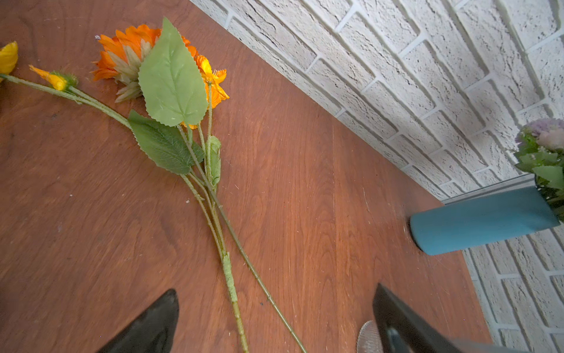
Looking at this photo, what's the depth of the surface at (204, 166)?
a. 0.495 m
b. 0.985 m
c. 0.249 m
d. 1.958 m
c.
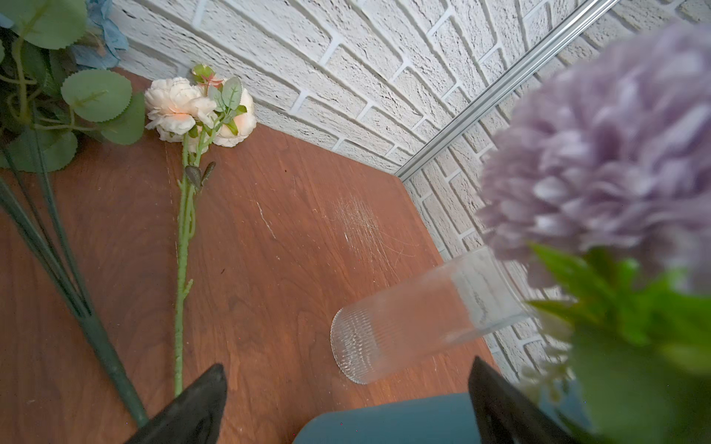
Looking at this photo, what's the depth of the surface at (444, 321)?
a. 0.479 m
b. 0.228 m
b.
